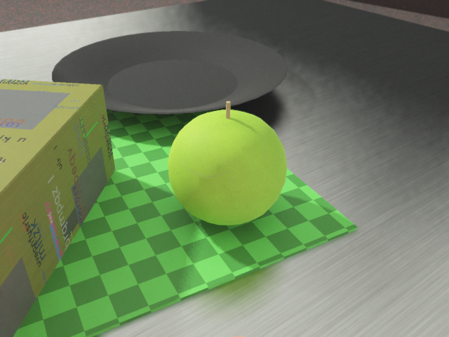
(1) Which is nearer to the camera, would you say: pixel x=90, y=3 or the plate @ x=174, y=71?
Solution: The plate @ x=174, y=71.
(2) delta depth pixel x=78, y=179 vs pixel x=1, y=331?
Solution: ~70 mm.
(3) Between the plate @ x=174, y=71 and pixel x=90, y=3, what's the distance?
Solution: ~3300 mm.
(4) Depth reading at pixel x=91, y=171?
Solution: ~295 mm.
